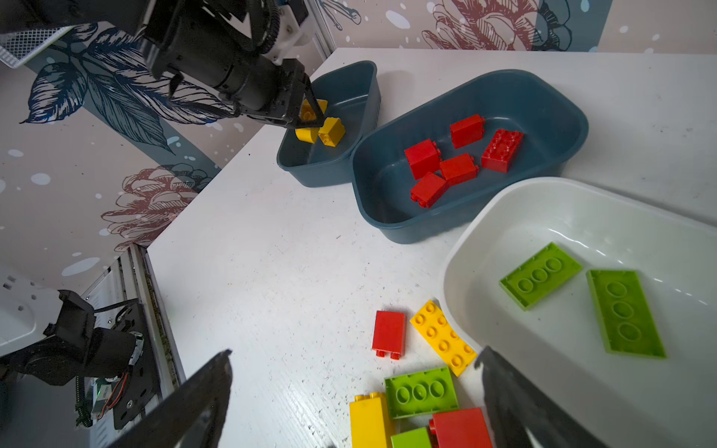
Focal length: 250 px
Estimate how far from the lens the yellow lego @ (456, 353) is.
Approximately 9.4 inches.

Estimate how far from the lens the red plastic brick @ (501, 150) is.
Approximately 12.3 inches.

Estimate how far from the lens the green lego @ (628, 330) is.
Approximately 7.8 inches.

